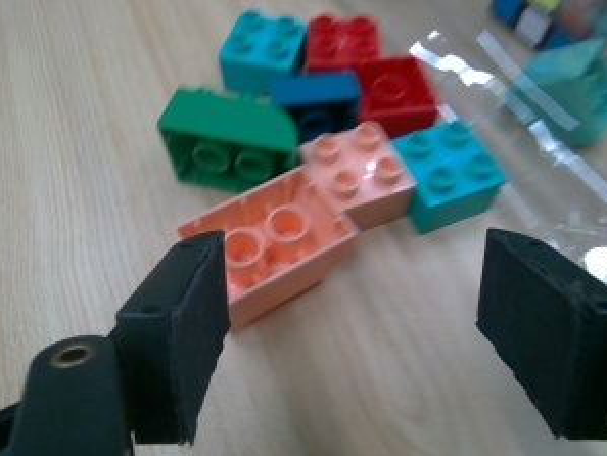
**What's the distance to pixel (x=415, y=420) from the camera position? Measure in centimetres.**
Looking through the camera, pixel (x=415, y=420) is about 13.1 centimeters away.

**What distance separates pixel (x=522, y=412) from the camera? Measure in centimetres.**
Pixel (x=522, y=412) lies at roughly 13.2 centimeters from the camera.

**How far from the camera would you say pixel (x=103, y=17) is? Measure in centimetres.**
In camera coordinates, pixel (x=103, y=17) has a depth of 23.0 centimeters.

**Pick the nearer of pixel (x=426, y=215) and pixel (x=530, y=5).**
Weighing pixel (x=426, y=215) against pixel (x=530, y=5) for camera distance, the nearer is pixel (x=426, y=215).

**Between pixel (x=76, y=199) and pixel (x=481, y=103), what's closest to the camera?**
Measured from the camera, the closer of pixel (x=76, y=199) and pixel (x=481, y=103) is pixel (x=76, y=199).

